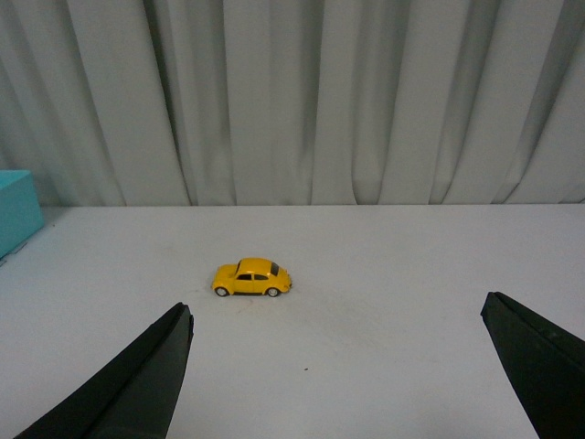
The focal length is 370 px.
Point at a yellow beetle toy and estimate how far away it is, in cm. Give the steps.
Pixel: (252, 280)
Edges: (214, 277), (290, 277)
Size in pixels = 290 - 214 = 76 px
Physical size ~ 9.8 cm
Depth = focal length * physical size / size in pixels = 370 * 9.8 / 76 = 47.7 cm
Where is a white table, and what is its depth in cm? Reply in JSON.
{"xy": [384, 367], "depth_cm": 39.0}
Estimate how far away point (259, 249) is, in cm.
59.2
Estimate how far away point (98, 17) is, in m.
0.50
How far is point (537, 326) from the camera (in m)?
0.08
